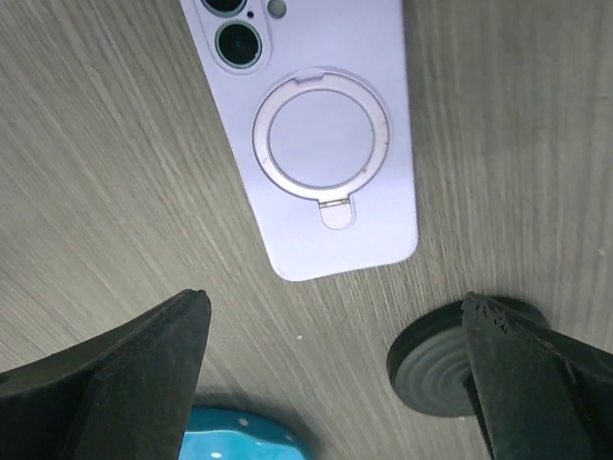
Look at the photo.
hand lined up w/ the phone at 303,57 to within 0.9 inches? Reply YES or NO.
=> NO
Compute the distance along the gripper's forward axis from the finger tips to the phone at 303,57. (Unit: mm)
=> Estimated 78 millimeters.
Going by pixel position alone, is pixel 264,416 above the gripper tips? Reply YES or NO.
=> NO.
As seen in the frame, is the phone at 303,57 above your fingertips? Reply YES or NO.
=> YES.
